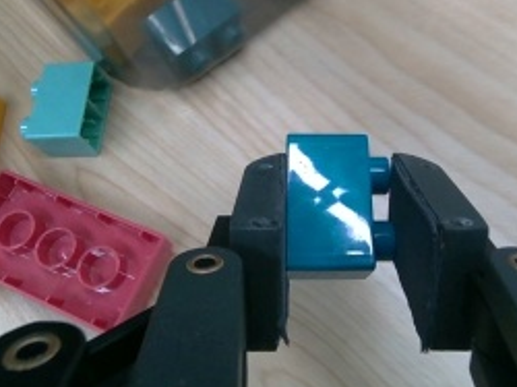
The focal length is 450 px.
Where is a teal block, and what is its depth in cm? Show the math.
Pixel: (65, 125)
Edges: (56, 156), (75, 63)
Span in the image = √((75 - 56)² + (156 - 63)²) = 95 px
Physical span ≈ 3.4 cm
Distance from the camera = focal length × physical span / span in the image = 450 × 3.4 / 95 = 16.1 cm
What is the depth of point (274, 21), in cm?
18.1
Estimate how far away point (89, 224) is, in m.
0.145
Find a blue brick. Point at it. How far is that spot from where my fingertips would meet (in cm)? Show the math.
Where the fingertips would meet: pixel (338, 191), depth ≈ 11.2 cm
Blue brick: pixel (195, 30), depth ≈ 15.1 cm
Ahead = object depth - fingertip depth = 15.1 - 11.2 = 3.9 cm
Right of the fingertips ≈ -4.5 cm
Down from the fingertips ≈ -5.2 cm
Total distance = √(ahead² + right² + down²) = √(3.9² + (-4.5)² + (-5.2)²) = 7.9 cm
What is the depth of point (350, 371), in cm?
13.0
